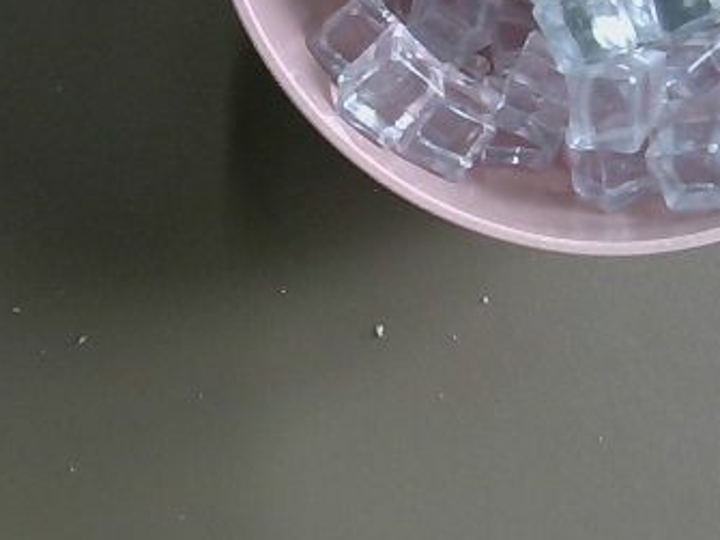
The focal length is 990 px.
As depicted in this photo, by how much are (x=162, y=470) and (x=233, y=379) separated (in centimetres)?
3.8

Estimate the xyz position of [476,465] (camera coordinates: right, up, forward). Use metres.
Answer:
(0.040, -0.067, 0.342)

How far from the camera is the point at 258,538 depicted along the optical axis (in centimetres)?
34.4

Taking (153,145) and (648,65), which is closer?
(648,65)

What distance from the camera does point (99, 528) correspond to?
34.4 centimetres

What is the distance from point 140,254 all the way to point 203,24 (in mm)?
80

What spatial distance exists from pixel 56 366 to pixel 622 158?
7.76 inches

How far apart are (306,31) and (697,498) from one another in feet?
0.682

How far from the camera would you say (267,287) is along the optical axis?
338mm

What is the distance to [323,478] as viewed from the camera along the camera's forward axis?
34.3 cm

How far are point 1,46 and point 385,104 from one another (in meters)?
0.148

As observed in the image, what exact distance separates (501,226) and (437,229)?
0.302 feet

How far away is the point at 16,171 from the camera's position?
13.24 inches

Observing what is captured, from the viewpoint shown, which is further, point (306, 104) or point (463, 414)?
point (463, 414)

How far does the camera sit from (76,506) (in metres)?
0.344

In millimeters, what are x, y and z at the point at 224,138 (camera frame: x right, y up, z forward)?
(-45, 44, 335)

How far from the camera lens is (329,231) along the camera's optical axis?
33.7 centimetres

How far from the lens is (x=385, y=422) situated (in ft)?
1.120

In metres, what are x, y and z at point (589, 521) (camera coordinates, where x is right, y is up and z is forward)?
(0.079, -0.086, 0.343)

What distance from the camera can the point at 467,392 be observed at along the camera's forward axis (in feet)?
1.117

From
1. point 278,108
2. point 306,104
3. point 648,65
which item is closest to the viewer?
point 306,104

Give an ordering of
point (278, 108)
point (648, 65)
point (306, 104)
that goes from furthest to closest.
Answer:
point (278, 108) > point (648, 65) > point (306, 104)
